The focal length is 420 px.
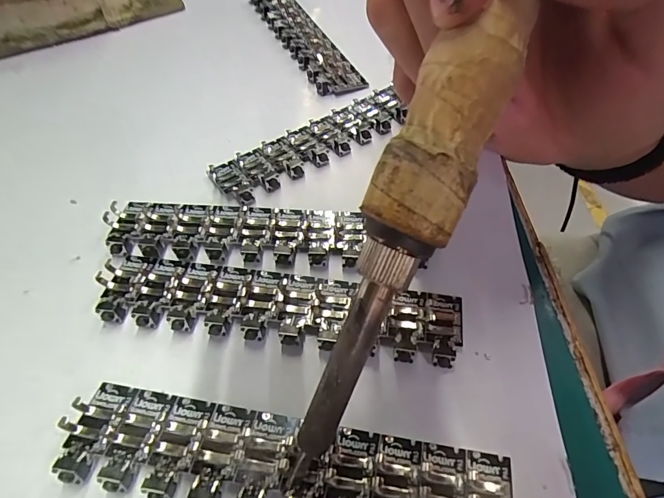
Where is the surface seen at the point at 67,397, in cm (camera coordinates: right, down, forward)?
(-7.2, 4.0, 12.0)

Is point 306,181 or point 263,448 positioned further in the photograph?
point 306,181

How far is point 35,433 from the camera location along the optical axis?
0.380 feet

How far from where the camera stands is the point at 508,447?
10.6 centimetres

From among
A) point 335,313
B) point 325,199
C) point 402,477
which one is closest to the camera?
point 402,477

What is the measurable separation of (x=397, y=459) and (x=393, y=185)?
69mm

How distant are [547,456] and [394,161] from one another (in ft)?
0.280

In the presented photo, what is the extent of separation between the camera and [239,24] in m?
0.251

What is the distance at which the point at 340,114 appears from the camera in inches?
7.28

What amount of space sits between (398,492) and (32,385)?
10.4 centimetres

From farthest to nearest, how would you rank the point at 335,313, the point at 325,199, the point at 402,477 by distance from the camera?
the point at 325,199 → the point at 335,313 → the point at 402,477

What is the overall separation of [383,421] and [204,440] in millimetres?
46

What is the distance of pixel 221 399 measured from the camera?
117mm

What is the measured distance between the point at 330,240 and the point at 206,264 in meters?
0.042

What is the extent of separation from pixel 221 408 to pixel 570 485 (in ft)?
0.300

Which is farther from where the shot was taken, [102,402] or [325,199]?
[325,199]

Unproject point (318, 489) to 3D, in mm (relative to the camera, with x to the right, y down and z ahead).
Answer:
(-3, 58, 101)

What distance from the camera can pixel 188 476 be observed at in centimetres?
10.5

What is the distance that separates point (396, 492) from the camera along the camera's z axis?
0.100 meters

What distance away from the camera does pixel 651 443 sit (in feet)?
0.698

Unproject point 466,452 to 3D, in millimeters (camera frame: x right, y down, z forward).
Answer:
(35, 52, 105)

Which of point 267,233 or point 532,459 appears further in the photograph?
point 267,233

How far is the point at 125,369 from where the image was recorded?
0.125 metres
